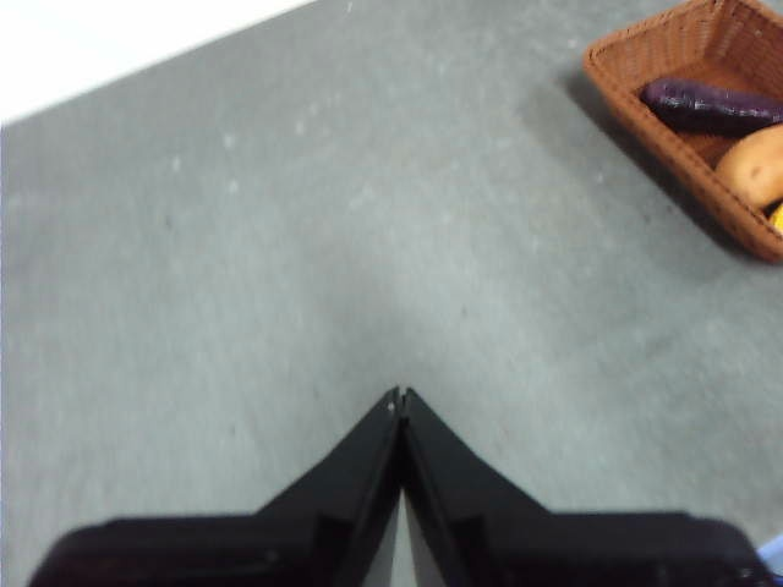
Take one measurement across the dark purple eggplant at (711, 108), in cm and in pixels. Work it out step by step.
True span ~ 4.0 cm
Edges: (709, 132), (714, 87)
Apparent span = sqrt((714 - 709)**2 + (132 - 87)**2) = 45 px
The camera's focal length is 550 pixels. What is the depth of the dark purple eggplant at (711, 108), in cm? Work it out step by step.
Distance from the camera = focal length * true span / apparent span = 550 * 4.0 / 45 = 48.9 cm
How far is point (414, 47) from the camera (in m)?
0.68
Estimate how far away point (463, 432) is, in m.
0.43
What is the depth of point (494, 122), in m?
0.59
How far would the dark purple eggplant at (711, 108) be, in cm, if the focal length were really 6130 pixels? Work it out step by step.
Distance from the camera = focal length * true span / apparent span = 6130 * 4.0 / 45 = 544.9 cm
